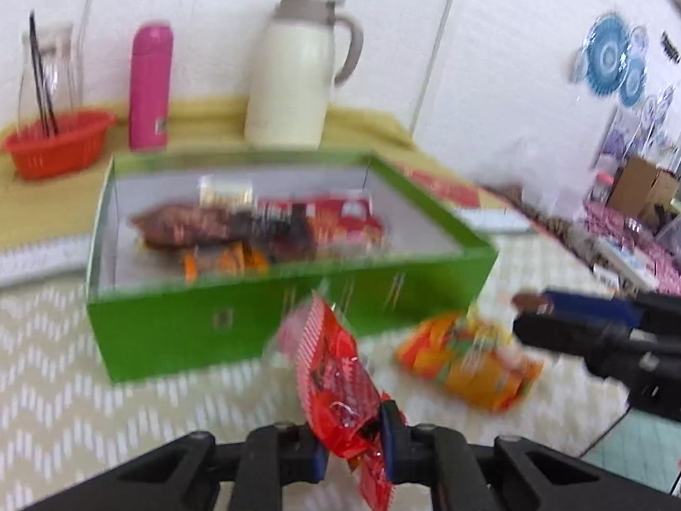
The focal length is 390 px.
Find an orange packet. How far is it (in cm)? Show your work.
Pixel: (468, 366)
Edge pixels: (417, 327), (527, 391)
Size in the image = sqrt((527 - 417)^2 + (391 - 327)^2) = 127 px
Physical size: about 8.8 cm
Depth = focal length * physical size / size in the image = 390 * 8.8 / 127 = 27.0 cm
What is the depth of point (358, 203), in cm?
41.4
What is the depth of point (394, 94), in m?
0.705
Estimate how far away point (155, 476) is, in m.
0.074
